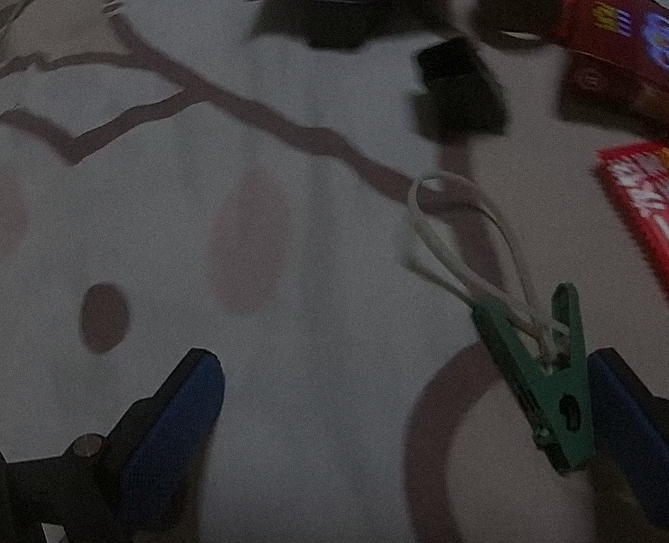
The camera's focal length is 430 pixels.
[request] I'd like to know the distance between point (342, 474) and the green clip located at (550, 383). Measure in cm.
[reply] 5.7 cm
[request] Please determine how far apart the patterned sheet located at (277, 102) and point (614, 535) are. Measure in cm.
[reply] 18.2 cm
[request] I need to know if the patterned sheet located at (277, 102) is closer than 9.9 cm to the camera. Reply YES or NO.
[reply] NO
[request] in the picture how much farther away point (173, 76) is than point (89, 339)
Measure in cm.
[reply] 4.9 cm
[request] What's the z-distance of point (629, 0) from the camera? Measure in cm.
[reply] 11.8 cm
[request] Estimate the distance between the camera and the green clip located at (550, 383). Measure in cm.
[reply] 9.5 cm
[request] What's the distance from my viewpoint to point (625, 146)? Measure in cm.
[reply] 12.2 cm
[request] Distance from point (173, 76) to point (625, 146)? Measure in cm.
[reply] 18.7 cm
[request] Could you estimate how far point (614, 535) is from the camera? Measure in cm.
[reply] 8.1 cm
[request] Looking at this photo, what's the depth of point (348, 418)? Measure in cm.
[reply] 10.6 cm
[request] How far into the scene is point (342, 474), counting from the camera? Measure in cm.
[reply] 10.0 cm
